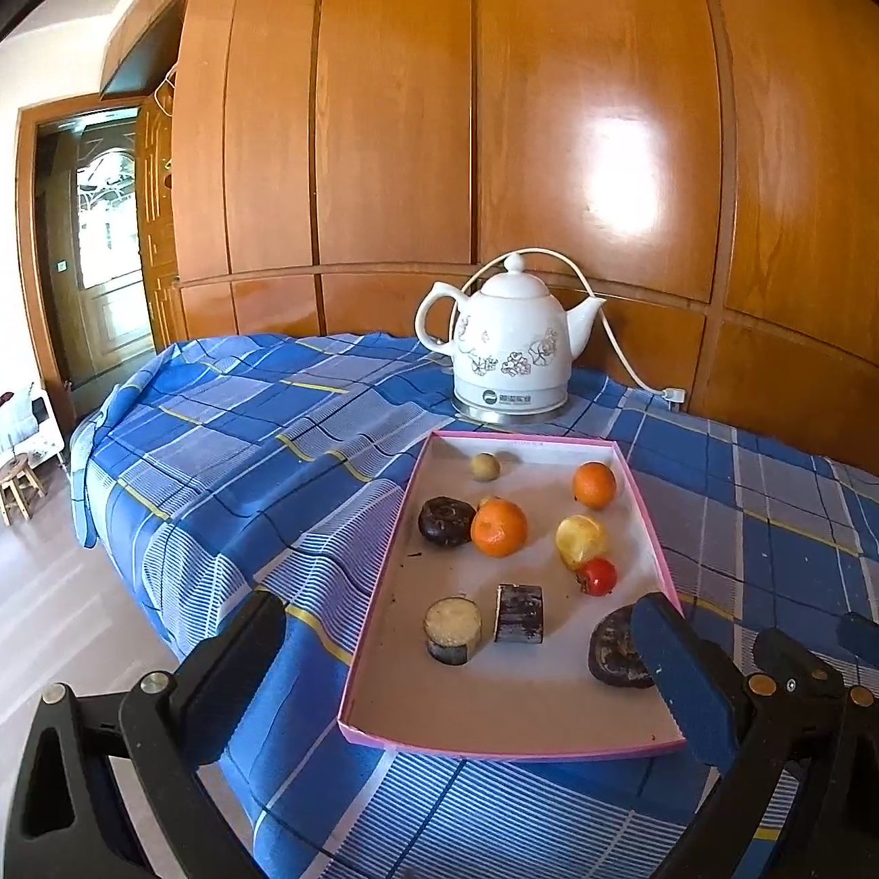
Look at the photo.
(1) Could you tell me whether the dark round fruit at pixel x=443, y=517 would fit into a gap 9.4 centimetres wide?
Solution: Yes.
